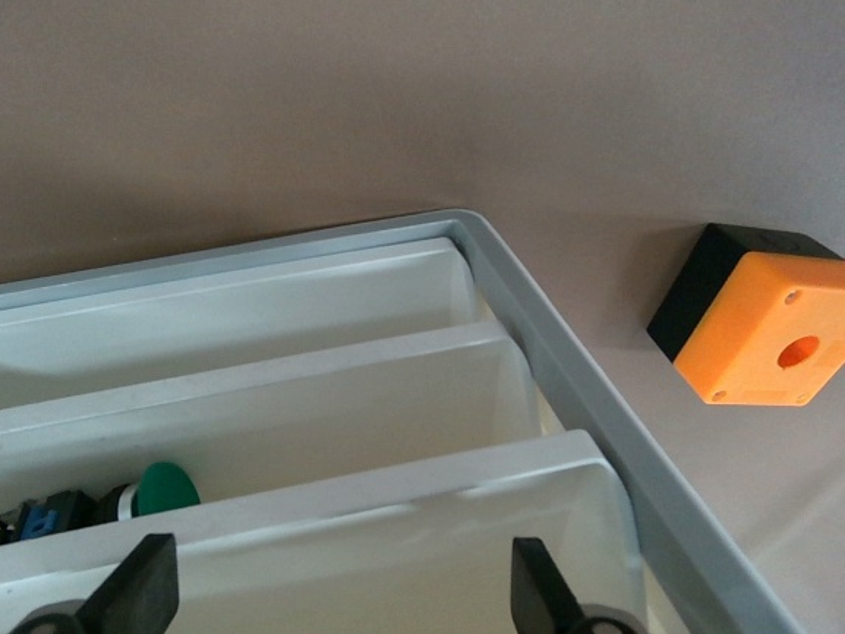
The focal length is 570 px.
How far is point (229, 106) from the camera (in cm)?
22.9
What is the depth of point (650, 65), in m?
0.246
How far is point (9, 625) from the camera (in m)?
0.146
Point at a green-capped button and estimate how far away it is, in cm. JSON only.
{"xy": [158, 491], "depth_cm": 21.3}
